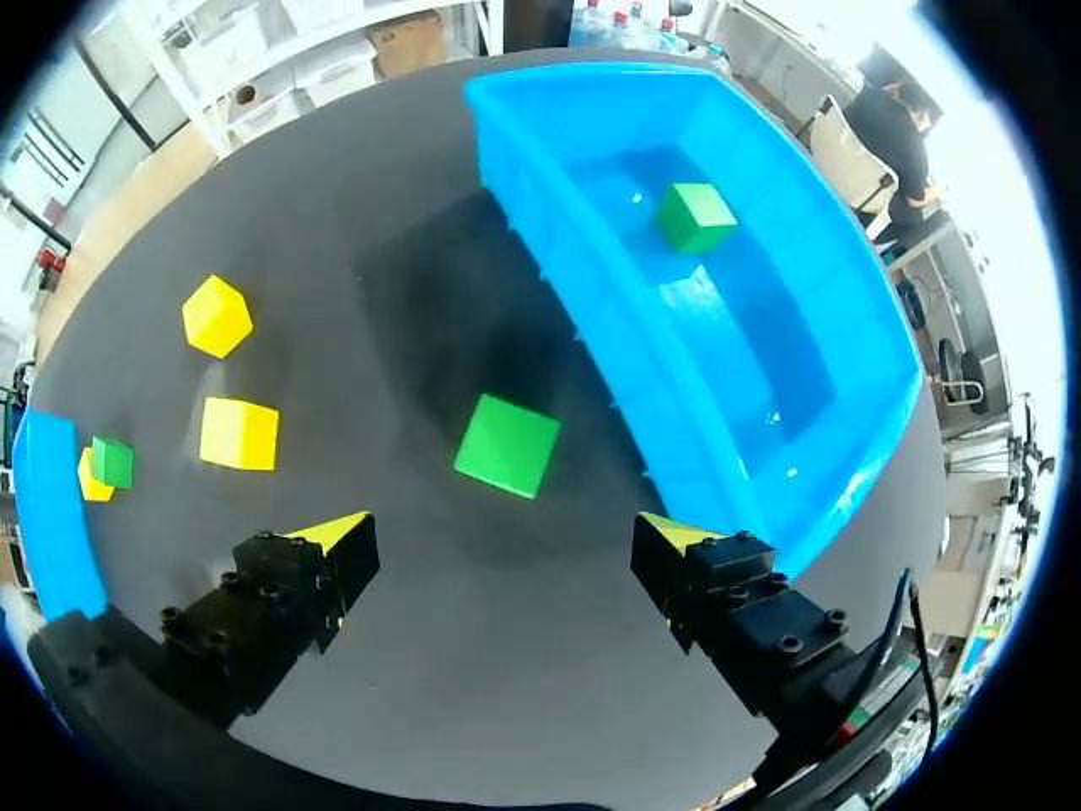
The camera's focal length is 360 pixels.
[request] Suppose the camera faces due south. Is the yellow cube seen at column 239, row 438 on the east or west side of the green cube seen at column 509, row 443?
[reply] East.
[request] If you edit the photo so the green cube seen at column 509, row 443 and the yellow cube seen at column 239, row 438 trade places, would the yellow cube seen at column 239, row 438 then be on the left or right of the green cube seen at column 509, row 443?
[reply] Right.
